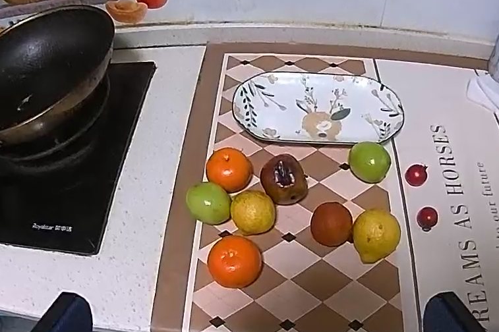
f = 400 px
For a person facing the camera, which one is on their right, the black wok or the dark bruised fruit @ (x=285, y=179)?
the black wok
If you read the image row by row starting at the bottom edge, which of the black wok or the dark bruised fruit @ (x=285, y=179) comes up first?
the dark bruised fruit
With zero at the image's left edge, would a horizontal ruler reading at the dark bruised fruit @ (x=285, y=179) exceed one at the black wok?
yes
With y growing downward, would a filter keeping objects whose y is greater than the y of the black wok keep the brown-red fruit @ (x=331, y=224)?
yes
